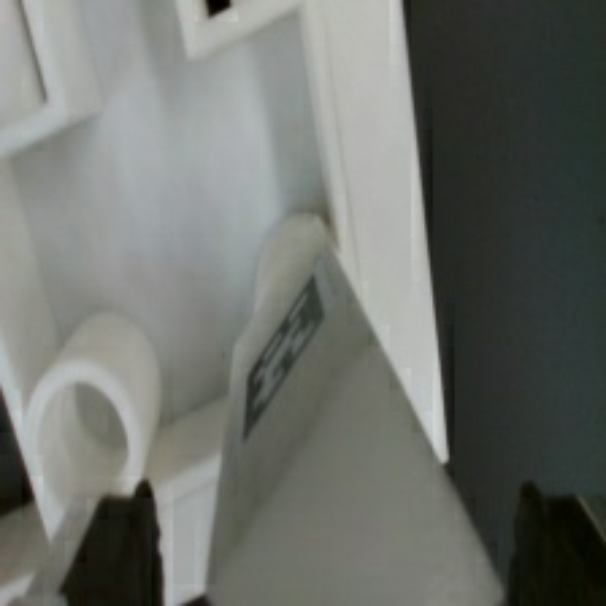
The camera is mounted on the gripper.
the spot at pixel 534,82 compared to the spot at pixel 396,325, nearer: spot at pixel 396,325
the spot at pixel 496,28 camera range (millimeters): 144
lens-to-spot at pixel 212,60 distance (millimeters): 136
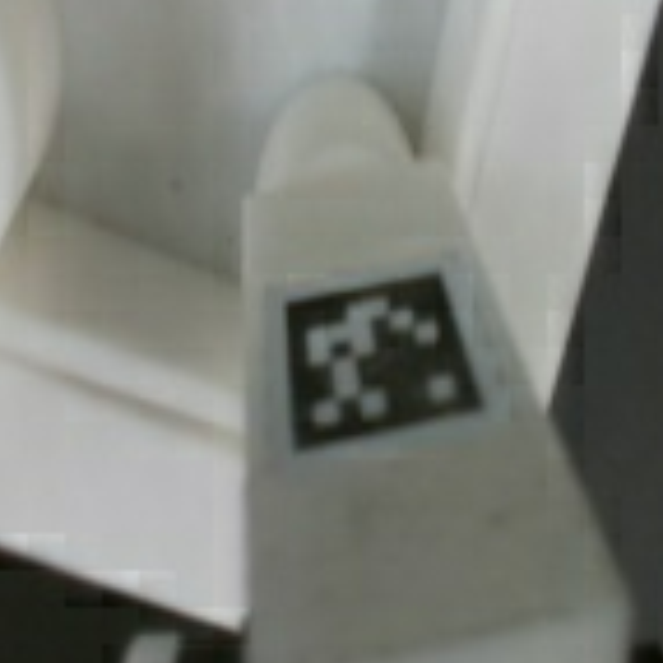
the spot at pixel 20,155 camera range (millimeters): 119
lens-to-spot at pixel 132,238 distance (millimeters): 145
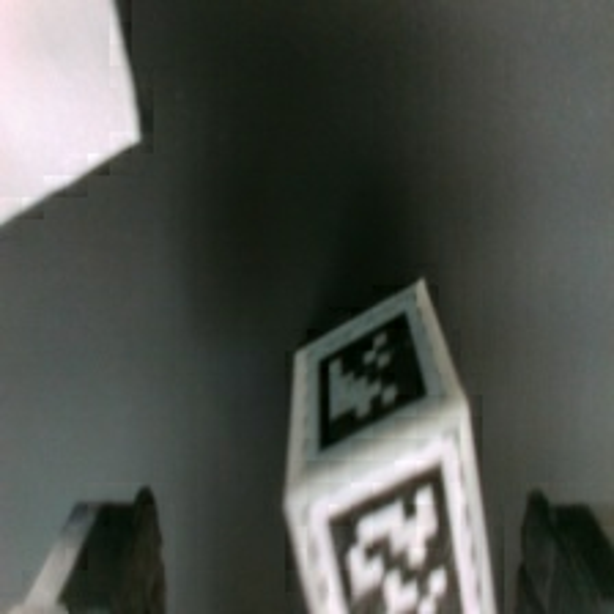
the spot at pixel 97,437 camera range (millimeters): 105
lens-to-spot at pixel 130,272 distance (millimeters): 96
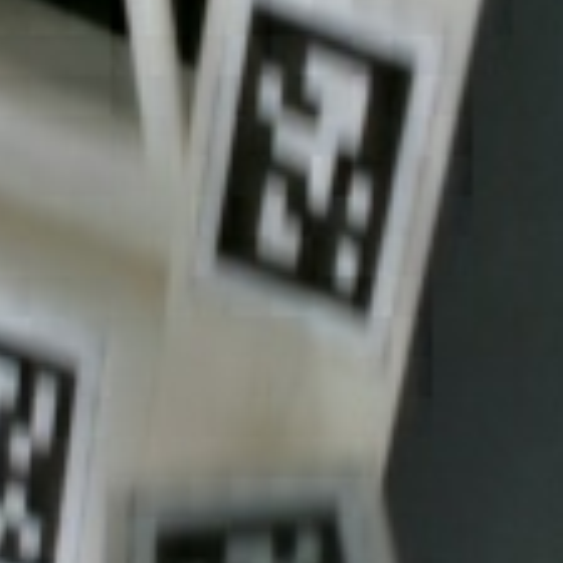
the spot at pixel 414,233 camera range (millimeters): 100
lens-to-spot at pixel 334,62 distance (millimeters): 95
